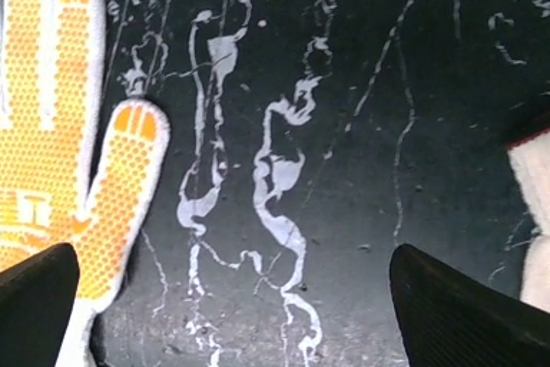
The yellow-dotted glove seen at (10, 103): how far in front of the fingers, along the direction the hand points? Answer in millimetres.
About 139 mm

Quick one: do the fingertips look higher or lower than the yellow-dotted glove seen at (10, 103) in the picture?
Lower

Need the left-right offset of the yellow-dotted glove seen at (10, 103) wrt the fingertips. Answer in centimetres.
12.0 cm to the left

